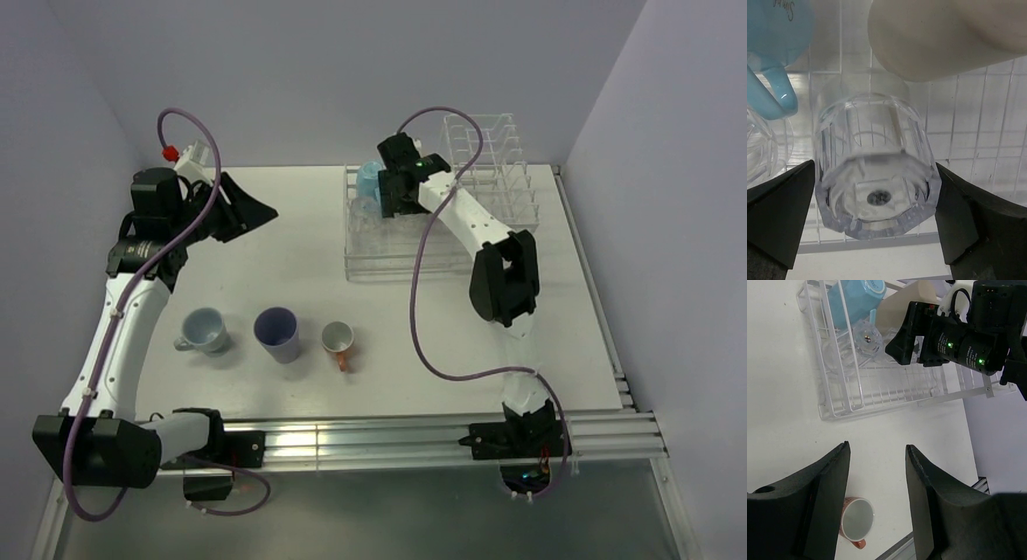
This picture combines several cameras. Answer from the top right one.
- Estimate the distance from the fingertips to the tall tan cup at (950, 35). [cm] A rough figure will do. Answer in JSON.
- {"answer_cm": 9}
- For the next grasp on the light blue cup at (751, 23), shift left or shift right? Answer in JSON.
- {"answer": "left"}
